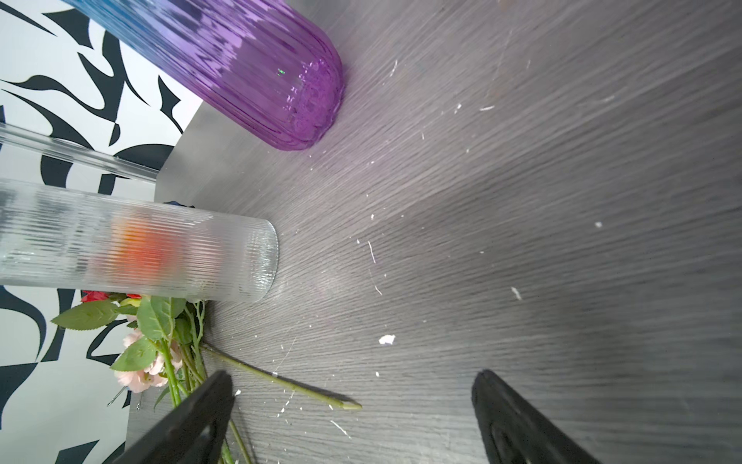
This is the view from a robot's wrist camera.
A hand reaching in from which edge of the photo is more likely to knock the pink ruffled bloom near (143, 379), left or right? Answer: Left
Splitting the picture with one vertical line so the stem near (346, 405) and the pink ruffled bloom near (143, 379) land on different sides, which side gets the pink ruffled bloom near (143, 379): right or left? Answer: Left
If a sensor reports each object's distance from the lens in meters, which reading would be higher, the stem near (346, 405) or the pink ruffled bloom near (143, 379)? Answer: The pink ruffled bloom
